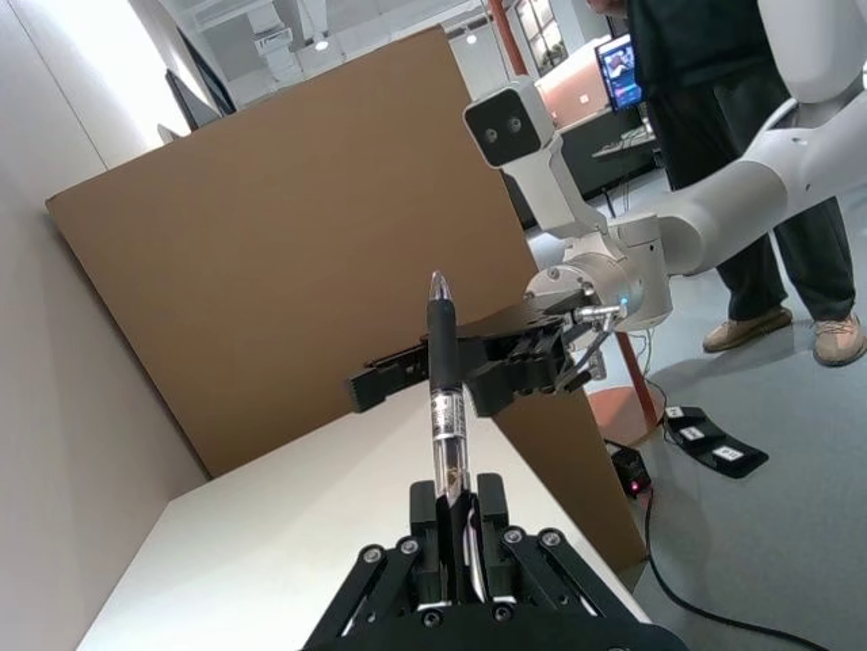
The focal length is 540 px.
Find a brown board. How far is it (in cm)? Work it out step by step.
Position in the image: (298, 270)
Edge pixels: (129, 339), (491, 171)
Size in the image = √((491 − 129)² + (339 − 171)²) = 399 px
Real size ≈ 68.8 cm
Depth = focal length × real size ÷ size in the image = 540 × 68.8 ÷ 399 = 93.1 cm
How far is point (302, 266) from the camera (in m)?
0.915
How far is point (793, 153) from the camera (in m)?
0.454
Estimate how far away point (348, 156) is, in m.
0.888
